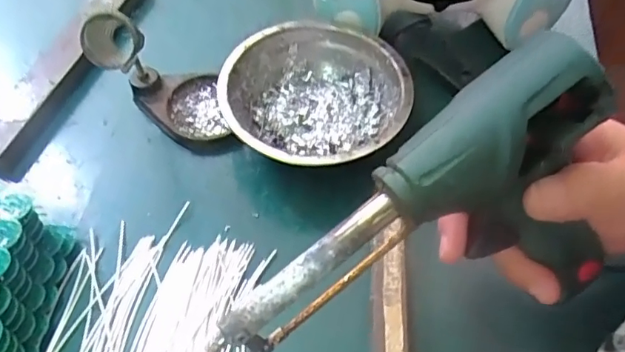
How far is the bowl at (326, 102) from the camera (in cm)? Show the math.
Edge pixels: (216, 92), (414, 92)
Real size ~ 13.7 cm
Apparent size = 414 - 216 = 198 px
Focal length ~ 520 px
Depth = focal length * real size / apparent size = 520 * 13.7 / 198 = 36.0 cm
